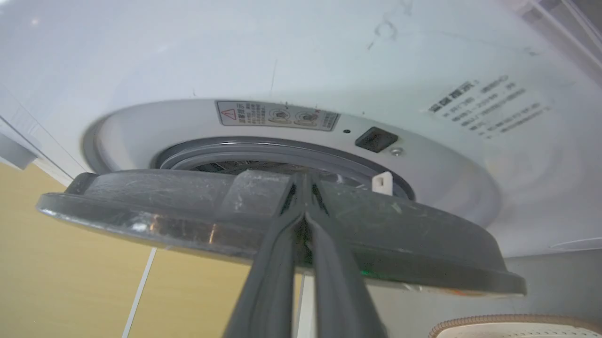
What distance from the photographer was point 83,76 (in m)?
0.116

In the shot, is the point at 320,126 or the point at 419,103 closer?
the point at 419,103

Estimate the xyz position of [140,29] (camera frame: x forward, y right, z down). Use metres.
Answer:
(0.086, -0.062, -0.053)

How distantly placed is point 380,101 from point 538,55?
0.186 feet

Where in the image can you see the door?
(164, 202)

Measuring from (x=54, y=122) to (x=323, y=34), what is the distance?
21.3cm

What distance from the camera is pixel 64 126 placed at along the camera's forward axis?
16.8 cm

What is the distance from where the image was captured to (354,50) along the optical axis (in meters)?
0.085

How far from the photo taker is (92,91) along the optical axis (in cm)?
12.6

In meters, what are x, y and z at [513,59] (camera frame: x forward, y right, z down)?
(0.080, 0.077, -0.039)

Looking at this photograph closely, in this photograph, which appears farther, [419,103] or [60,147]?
[60,147]

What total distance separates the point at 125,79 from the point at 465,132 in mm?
176

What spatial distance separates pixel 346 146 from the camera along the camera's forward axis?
17.9 centimetres

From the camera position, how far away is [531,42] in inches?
2.90

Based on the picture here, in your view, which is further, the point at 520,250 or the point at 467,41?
the point at 520,250

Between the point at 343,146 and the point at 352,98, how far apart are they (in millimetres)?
75

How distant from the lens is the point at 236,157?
0.655 feet

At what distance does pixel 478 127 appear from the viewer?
115 millimetres
